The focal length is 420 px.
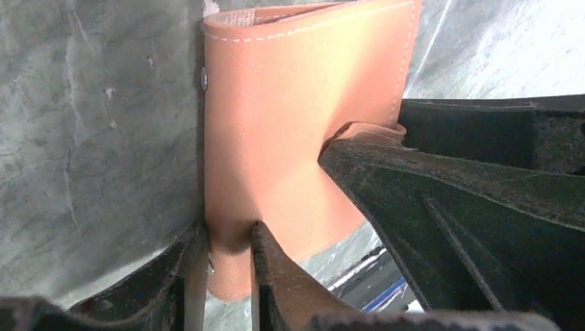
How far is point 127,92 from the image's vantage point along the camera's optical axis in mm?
105

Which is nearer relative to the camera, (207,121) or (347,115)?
(207,121)

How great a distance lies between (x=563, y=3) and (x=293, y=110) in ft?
0.769

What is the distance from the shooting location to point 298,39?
0.115 meters

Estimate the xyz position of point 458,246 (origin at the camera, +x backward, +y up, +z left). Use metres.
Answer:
(-0.119, -0.023, -0.045)

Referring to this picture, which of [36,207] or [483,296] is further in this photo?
[483,296]

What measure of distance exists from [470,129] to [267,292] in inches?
4.02

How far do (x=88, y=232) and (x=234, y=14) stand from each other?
3.00 inches

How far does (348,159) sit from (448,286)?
4.9 cm

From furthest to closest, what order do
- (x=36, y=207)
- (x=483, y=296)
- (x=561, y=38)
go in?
(x=561, y=38) > (x=483, y=296) > (x=36, y=207)

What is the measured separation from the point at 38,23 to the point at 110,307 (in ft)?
0.202

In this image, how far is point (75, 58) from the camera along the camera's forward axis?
9.2 centimetres

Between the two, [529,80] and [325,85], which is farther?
[529,80]

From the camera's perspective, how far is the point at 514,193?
104 mm

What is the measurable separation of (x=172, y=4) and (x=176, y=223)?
0.237 feet

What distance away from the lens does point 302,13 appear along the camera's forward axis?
11.7cm

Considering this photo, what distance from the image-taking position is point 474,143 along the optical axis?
0.153 m

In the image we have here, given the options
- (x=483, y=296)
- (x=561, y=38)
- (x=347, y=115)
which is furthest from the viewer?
(x=561, y=38)

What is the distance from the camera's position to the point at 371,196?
0.136 m

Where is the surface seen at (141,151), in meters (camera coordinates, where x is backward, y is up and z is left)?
(-0.117, 0.004, 0.044)

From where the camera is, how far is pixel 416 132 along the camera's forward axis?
0.537 feet

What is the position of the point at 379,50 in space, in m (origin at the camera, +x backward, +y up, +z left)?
(-0.138, 0.037, -0.027)

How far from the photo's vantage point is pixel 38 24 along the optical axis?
3.29 inches
